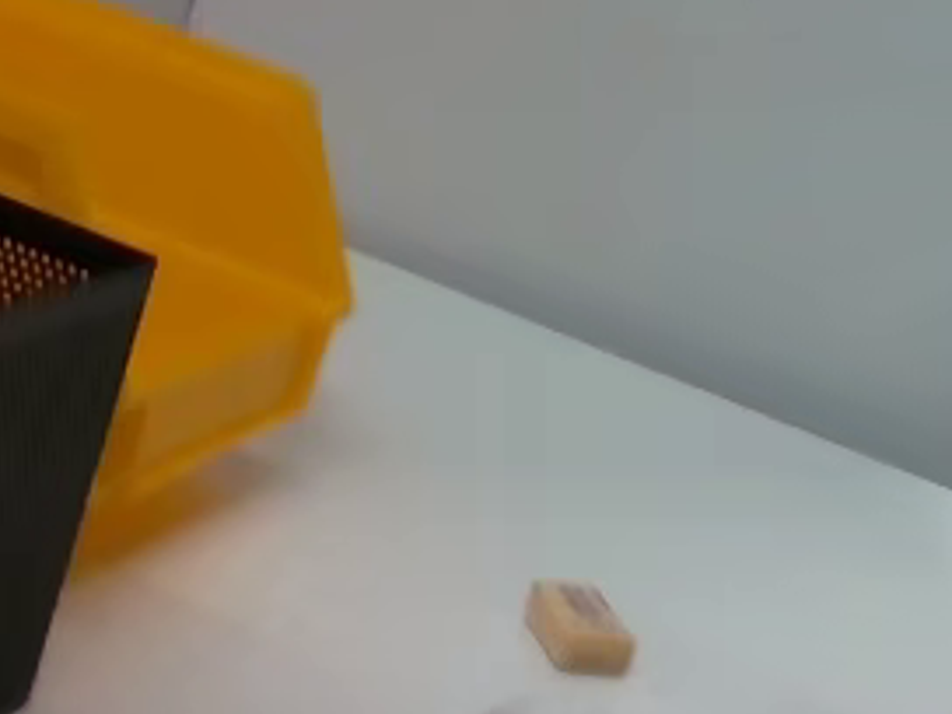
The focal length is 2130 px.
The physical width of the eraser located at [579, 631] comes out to 0.03 metres.
